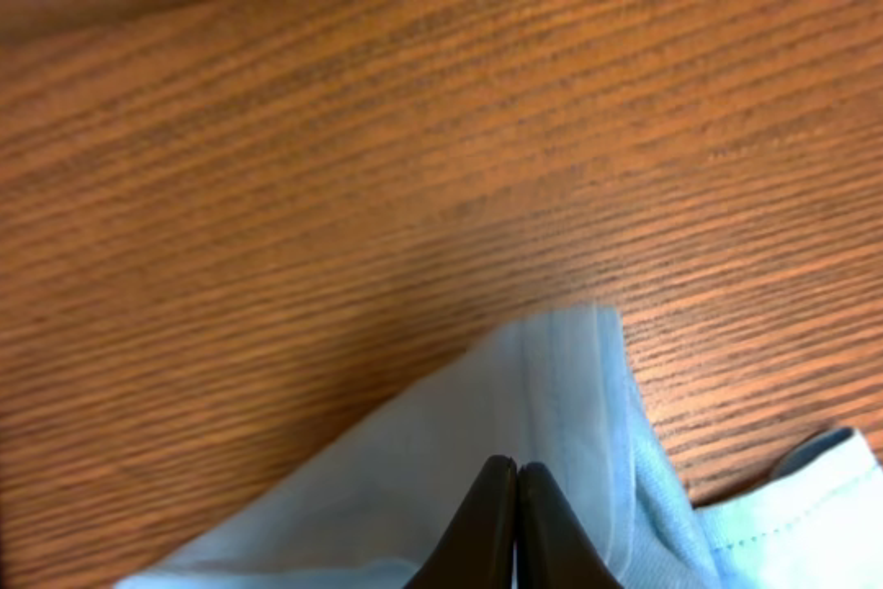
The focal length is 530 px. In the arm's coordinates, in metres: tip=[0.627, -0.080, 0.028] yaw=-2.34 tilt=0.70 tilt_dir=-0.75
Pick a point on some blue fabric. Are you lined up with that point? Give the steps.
Blue fabric: pixel (535, 400)
Where the gripper would land if lowered straight down: (518, 471)
Offset right in the picture ≈ 0.004 m
Offset up in the picture ≈ 0.016 m
Picture right, in the arm's axes = (cos(yaw), sin(yaw)) = (cos(-2.34), sin(-2.34)) = (-0.696, -0.718)
Picture up, in the arm's axes = (-sin(yaw), cos(yaw)) = (0.718, -0.696)
Move = offset right · picture right + offset up · picture up = 0.004 · (-0.696, -0.718) + 0.016 · (0.718, -0.696) = (0.009, -0.014) m
New position = tip + move = (0.627, -0.080) + (0.009, -0.014) = (0.636, -0.094) m
Length of the move = √(0.009² + (-0.014)²) = 0.017 m
Lined up (within 0.02 m)? 0.017 < 0.02, so yes
